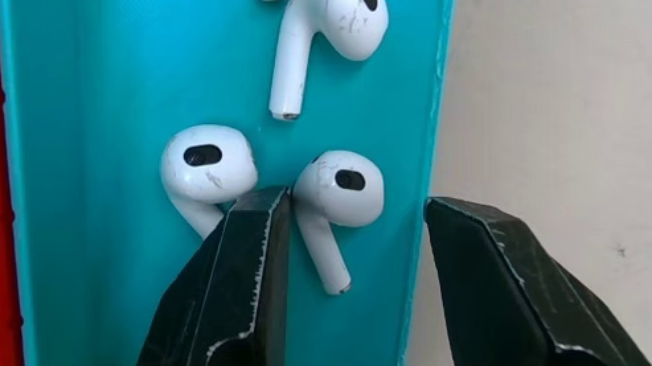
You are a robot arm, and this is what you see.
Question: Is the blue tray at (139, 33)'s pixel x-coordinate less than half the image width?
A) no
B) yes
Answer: B

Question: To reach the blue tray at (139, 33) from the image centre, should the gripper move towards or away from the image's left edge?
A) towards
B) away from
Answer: A

